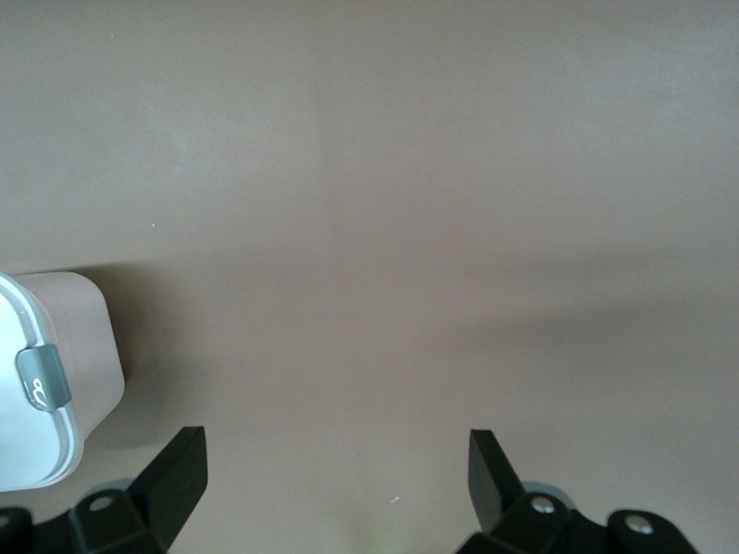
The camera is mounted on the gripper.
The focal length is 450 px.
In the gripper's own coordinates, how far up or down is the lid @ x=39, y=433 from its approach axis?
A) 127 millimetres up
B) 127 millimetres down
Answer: B) 127 millimetres down
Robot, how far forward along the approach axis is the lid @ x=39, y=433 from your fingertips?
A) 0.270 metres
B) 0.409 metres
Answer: A) 0.270 metres
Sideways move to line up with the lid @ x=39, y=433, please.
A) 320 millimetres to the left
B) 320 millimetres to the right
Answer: A) 320 millimetres to the left
